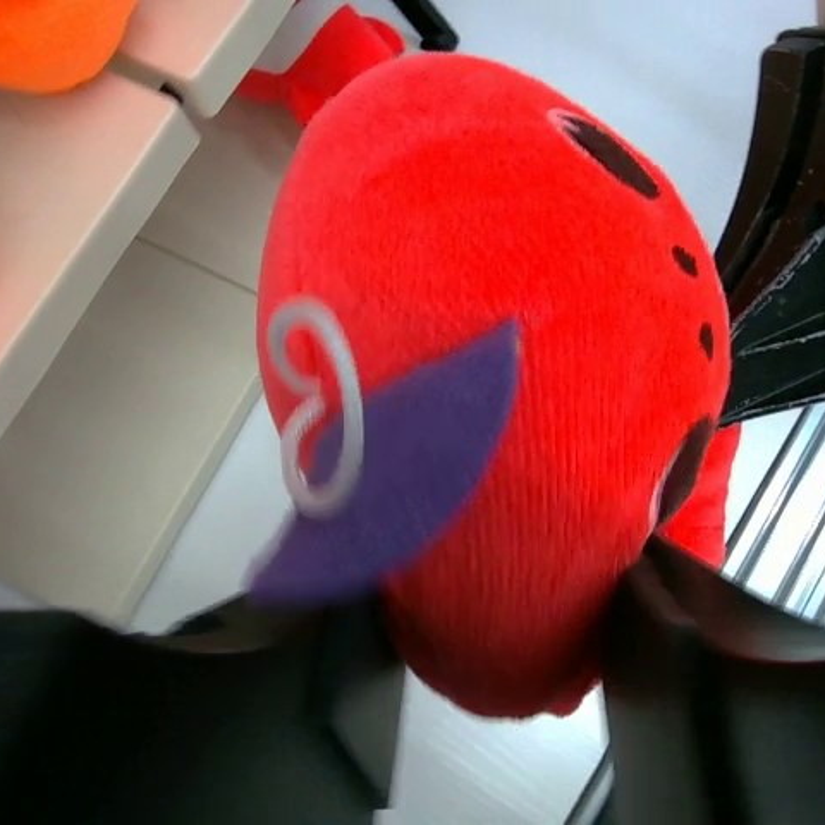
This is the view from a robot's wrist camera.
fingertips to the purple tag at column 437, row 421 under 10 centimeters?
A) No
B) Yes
B) Yes
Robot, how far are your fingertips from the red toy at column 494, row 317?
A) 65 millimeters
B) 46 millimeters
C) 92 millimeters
A) 65 millimeters
